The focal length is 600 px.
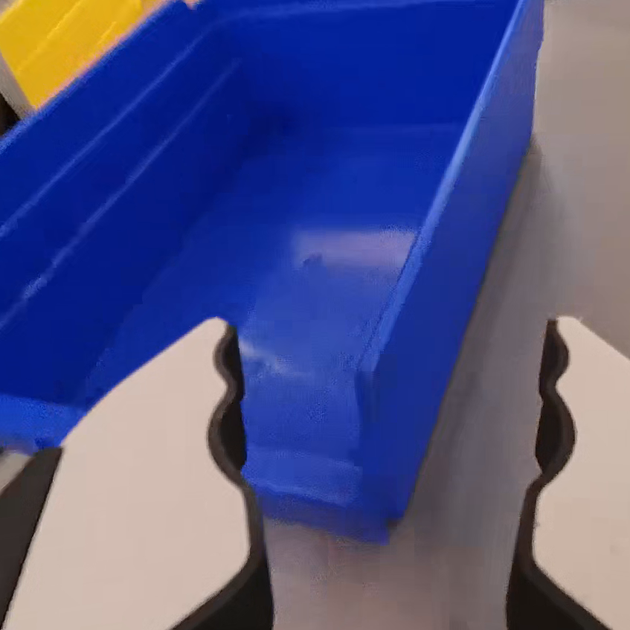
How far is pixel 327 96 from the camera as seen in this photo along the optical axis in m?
0.414

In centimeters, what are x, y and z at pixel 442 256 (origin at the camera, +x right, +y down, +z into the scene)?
(4.1, -1.8, 18.7)

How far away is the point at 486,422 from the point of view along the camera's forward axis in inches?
9.27

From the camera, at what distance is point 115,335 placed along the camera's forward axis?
34.4cm

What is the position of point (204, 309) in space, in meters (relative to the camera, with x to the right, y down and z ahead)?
(-0.056, -0.001, 0.337)

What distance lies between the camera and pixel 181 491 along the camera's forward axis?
0.083 meters

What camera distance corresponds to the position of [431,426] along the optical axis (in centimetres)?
22.7

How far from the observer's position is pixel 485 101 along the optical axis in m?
0.207

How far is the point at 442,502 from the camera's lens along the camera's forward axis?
0.217m

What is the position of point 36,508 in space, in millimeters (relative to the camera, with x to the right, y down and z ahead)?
(-36, 26, 83)

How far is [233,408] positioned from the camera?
10.2 centimetres

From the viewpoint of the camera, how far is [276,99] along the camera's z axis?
43.5 centimetres

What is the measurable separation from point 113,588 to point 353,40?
14.41 inches
